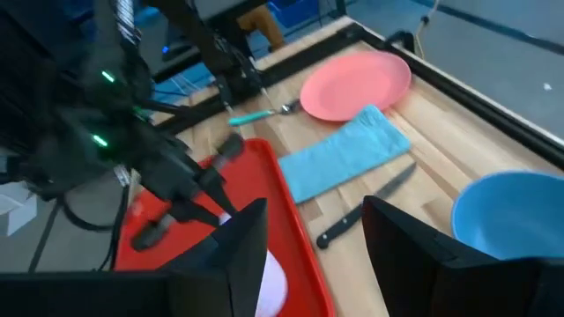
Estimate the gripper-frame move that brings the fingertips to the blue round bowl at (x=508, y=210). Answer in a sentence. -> My fingers reach the blue round bowl at (x=508, y=210) once I move 0.267 m to the right, 0.129 m down and 0.216 m forward.
